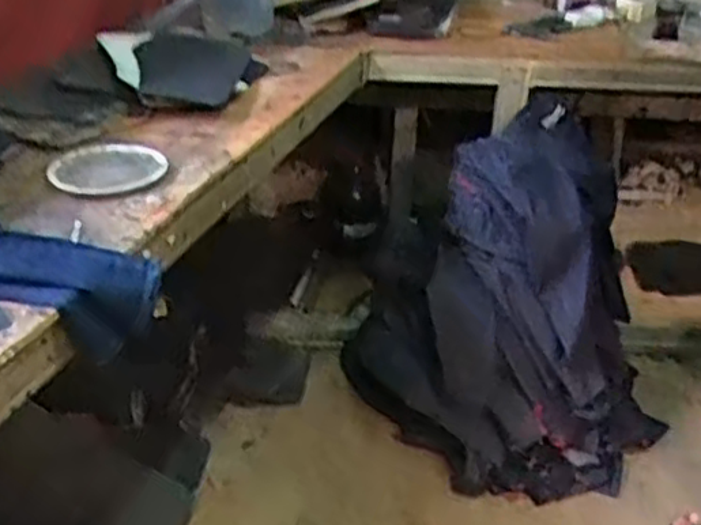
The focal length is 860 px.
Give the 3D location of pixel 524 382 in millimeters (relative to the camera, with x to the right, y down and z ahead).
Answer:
(414, 286, 2029)

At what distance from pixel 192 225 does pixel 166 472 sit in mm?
854

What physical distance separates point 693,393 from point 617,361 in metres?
0.215

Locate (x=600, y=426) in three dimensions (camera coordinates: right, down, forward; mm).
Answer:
(633, 415, 2151)

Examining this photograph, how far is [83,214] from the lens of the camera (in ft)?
4.356

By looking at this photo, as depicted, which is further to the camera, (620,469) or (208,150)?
(620,469)

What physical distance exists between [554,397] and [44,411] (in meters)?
1.186

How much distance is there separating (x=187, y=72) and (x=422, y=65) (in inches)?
44.69

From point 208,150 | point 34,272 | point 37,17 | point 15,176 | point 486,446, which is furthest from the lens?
point 486,446

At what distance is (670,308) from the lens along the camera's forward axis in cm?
269.2

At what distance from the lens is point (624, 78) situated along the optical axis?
2663 millimetres

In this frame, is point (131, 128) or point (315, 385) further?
point (315, 385)

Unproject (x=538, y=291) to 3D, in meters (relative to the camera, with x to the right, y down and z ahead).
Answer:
(0.442, 0.069, 2.006)

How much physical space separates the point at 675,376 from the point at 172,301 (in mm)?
1396

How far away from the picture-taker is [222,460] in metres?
2.127

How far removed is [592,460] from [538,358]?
1.053ft

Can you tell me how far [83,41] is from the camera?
189.4cm

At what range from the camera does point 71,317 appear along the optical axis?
1.124 metres

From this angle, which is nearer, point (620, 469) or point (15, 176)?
point (15, 176)

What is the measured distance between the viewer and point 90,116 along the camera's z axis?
1702 millimetres

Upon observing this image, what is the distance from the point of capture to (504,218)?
2160 mm

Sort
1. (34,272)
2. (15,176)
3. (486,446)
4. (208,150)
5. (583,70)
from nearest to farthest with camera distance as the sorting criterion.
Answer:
(34,272) < (15,176) < (208,150) < (486,446) < (583,70)

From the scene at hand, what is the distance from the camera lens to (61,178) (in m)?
1.424
